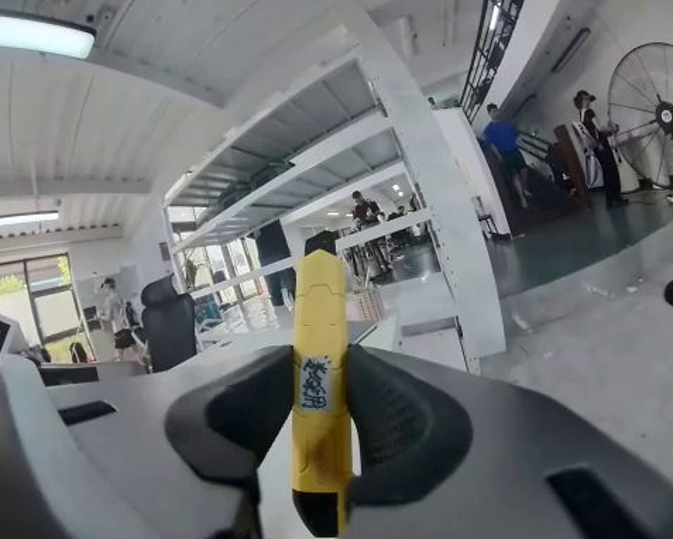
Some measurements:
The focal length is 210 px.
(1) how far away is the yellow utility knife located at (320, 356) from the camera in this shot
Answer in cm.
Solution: Somewhere near 11 centimetres.
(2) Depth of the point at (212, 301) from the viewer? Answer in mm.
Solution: It's 4532 millimetres away.
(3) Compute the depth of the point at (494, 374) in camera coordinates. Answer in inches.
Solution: Its depth is about 47 inches.
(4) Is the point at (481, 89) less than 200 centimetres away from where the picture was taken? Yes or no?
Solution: No
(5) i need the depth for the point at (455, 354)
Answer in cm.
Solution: That's 130 centimetres.
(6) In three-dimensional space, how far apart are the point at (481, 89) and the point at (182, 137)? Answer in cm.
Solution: It comes to 703 centimetres.
